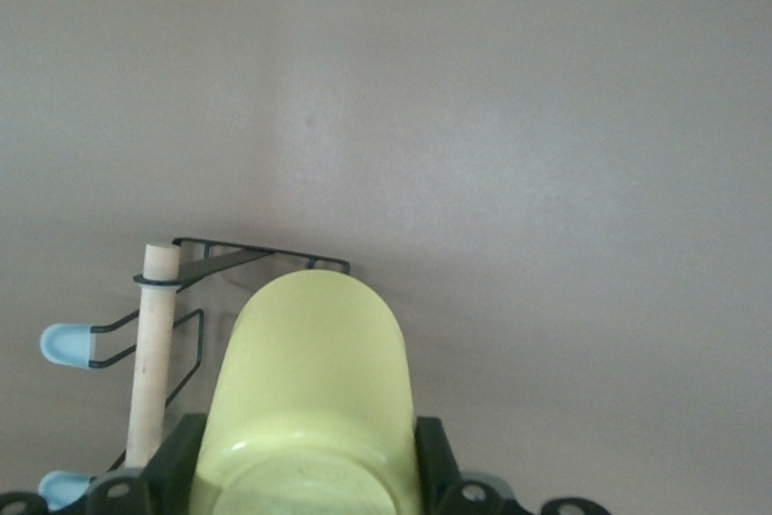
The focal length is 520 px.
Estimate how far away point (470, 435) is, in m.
0.379
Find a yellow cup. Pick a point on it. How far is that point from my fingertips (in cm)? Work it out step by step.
Where the fingertips would meet: pixel (314, 440), depth ≈ 16.4 cm
Yellow cup: pixel (308, 484), depth ≈ 12.2 cm
Forward = object depth - fingertip depth = 12.2 - 16.4 = -4.2 cm
Right of the fingertips ≈ 0.1 cm
Down from the fingertips ≈ -0.5 cm
Distance = √(forward² + right² + down²) = √((-4.2)² + 0.1² + (-0.5)²) = 4.2 cm
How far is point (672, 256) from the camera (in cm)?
35.7
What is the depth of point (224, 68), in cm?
37.9
